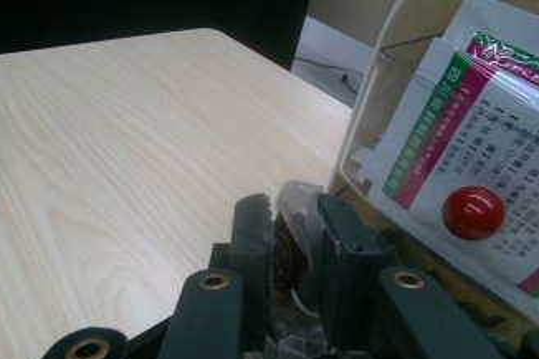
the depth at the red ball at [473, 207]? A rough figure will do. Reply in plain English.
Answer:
The red ball at [473, 207] sits about 4 in away.
